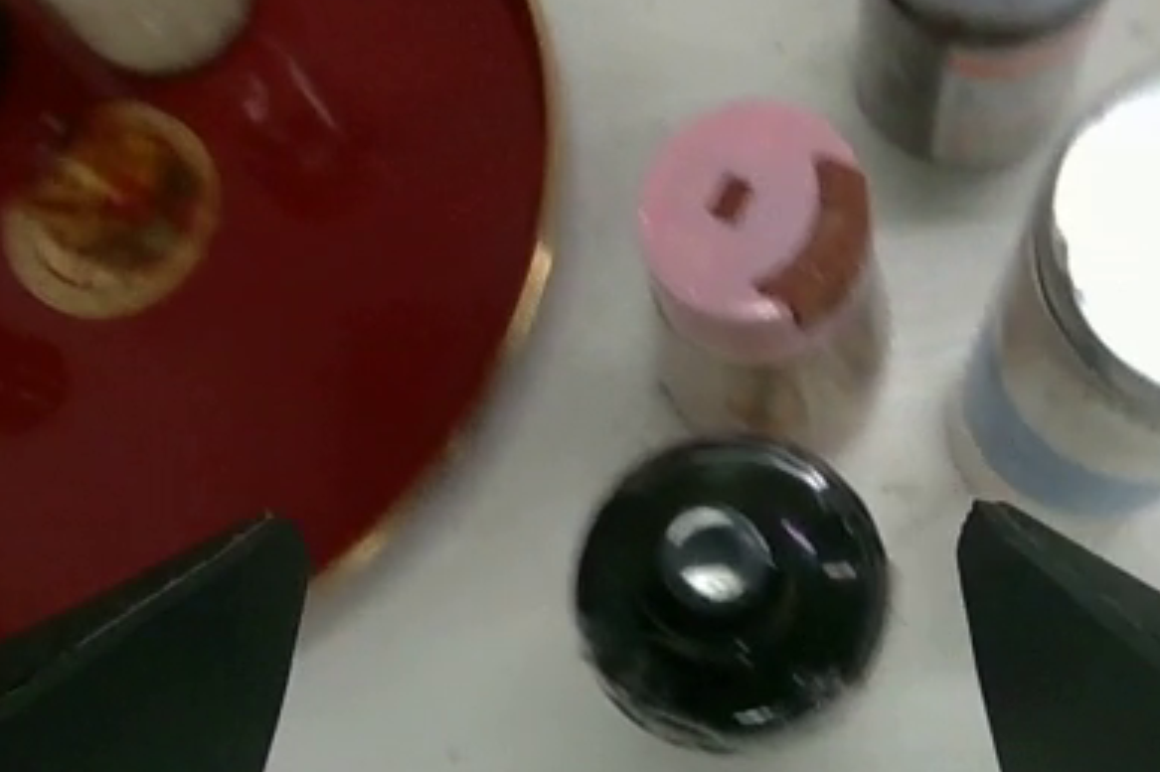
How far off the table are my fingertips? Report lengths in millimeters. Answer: 174
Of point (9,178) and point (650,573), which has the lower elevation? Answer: point (9,178)
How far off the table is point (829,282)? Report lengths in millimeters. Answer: 106
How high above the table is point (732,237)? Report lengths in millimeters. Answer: 110
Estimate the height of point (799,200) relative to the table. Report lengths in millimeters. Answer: 110
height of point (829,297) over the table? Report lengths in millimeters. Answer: 104
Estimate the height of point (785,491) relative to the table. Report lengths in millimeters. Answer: 118
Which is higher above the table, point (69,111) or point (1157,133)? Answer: point (1157,133)
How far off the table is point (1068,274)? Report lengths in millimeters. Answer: 149
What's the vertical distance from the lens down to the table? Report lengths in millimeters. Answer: 321
